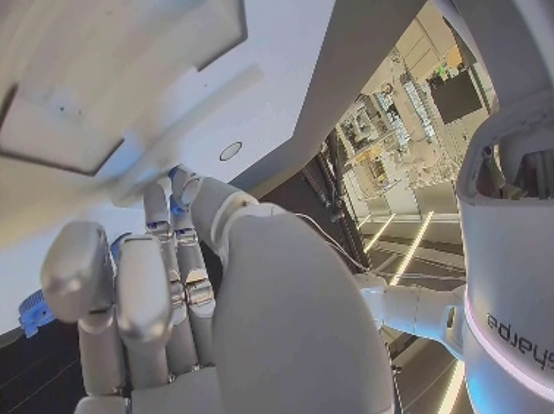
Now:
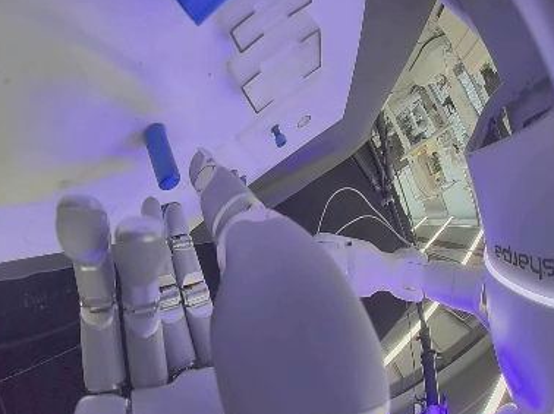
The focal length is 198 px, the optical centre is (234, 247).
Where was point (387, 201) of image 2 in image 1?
[338, 217]
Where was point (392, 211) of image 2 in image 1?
[342, 227]
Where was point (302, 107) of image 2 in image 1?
[228, 131]
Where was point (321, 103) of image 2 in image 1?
[262, 121]
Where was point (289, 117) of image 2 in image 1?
[205, 150]
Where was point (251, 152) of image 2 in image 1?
hidden
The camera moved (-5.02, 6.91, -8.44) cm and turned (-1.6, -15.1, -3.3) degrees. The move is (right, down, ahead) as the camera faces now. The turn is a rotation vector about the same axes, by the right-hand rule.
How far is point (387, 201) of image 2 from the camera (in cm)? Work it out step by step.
Same point in image 1: (338, 217)
Lens distortion: too large to triangulate
Estimated depth ≈ 63.1 cm
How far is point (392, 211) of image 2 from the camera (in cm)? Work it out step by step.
Same point in image 1: (342, 227)
Lens distortion: too large to triangulate
Estimated depth ≈ 63.1 cm
